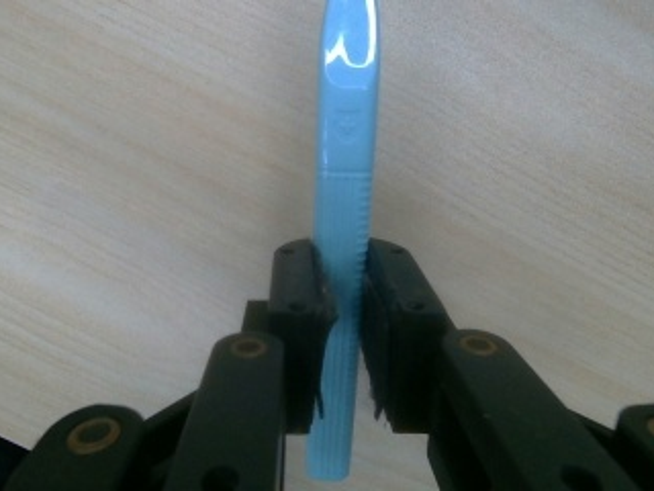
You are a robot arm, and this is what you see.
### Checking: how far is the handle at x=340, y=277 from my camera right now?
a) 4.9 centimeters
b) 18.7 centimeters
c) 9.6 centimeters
c) 9.6 centimeters

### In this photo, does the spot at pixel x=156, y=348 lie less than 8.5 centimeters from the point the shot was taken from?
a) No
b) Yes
a) No

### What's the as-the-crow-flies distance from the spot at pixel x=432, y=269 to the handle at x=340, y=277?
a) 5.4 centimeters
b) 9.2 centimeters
a) 5.4 centimeters

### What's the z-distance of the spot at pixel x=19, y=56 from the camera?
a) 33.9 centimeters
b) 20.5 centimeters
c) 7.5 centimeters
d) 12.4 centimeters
d) 12.4 centimeters

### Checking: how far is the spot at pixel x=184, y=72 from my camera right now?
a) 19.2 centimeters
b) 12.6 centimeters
b) 12.6 centimeters

